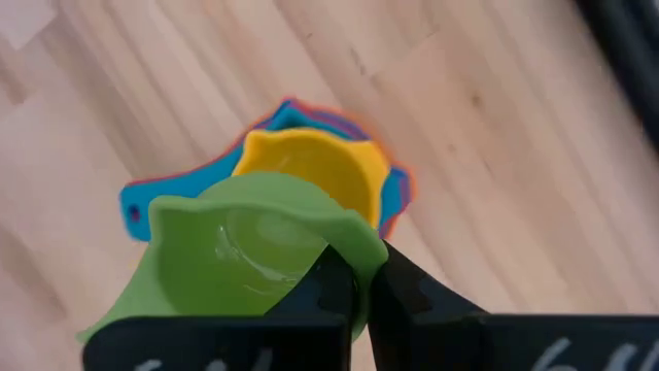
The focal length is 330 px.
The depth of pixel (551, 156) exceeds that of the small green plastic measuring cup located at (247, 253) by 6.8 centimetres.
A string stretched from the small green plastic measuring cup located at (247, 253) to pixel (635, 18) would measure 21.5 centimetres.
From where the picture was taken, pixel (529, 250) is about 20.0 centimetres away.
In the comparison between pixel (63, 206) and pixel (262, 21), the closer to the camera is pixel (262, 21).
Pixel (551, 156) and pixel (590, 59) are 5.4 centimetres apart.
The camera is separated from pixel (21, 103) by 22.7 centimetres.
